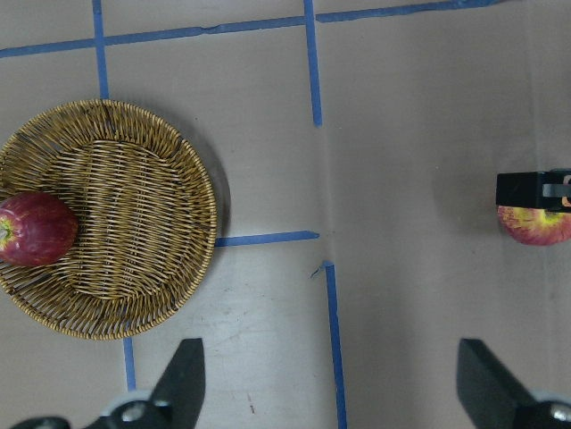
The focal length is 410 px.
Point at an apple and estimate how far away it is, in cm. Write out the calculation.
Location: (38, 225)
Opposite edges: (39, 192), (39, 264)
Apparent size = 264 − 192 = 72 px
Actual size ≈ 7.2 cm
Depth = focal length × actual size / apparent size = 410 × 7.2 / 72 = 41.0 cm
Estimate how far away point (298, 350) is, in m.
0.47
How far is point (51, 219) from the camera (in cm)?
40.9
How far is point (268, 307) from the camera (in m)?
0.47
